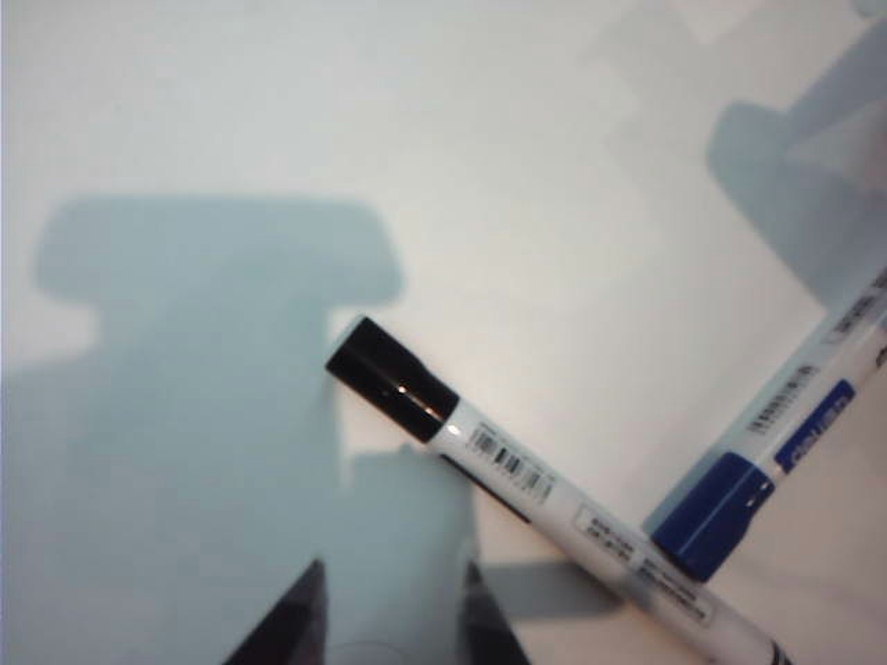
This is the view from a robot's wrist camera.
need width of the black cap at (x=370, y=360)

Roughly 0.015 metres.

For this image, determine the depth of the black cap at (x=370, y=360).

Estimated at 0.150 metres.

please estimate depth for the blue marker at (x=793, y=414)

Looks like 0.164 metres.

